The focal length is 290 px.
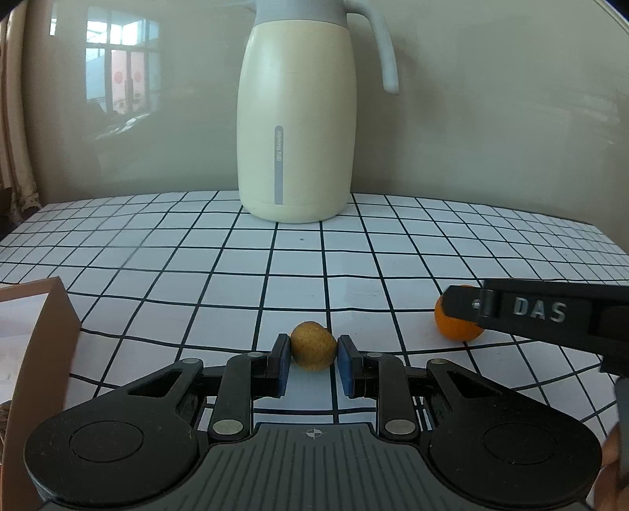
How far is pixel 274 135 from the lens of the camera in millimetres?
256

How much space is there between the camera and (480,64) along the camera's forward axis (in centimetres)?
31.2

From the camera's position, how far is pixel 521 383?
149 millimetres

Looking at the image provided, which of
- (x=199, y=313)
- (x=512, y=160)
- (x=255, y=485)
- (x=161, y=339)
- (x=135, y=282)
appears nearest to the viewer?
(x=255, y=485)

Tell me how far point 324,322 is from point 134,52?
0.476 metres

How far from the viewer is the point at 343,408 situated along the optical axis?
14.3 cm

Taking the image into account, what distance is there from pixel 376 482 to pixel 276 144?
27.3cm

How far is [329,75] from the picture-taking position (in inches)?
9.29

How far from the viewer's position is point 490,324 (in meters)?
0.096

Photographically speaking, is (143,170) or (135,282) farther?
(143,170)

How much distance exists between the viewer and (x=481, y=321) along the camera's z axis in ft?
0.328

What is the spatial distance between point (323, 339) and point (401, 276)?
0.432 ft

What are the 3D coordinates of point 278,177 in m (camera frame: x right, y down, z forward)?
(-0.035, -0.093, 0.278)

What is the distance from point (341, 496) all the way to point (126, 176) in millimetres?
524

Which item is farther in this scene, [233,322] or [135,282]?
[135,282]

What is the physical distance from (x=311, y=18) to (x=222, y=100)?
199mm

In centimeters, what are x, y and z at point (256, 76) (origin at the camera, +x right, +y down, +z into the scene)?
(-5.6, -19.0, 23.6)

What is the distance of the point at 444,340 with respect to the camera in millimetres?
184

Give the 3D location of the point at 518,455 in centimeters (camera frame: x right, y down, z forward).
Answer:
(4.4, 4.0, 4.3)

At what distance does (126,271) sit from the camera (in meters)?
0.230

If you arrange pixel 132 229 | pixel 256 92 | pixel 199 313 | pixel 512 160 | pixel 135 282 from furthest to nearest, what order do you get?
pixel 512 160 > pixel 132 229 > pixel 256 92 > pixel 135 282 > pixel 199 313

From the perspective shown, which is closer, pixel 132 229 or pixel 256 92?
pixel 256 92

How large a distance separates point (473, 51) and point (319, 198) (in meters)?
0.350
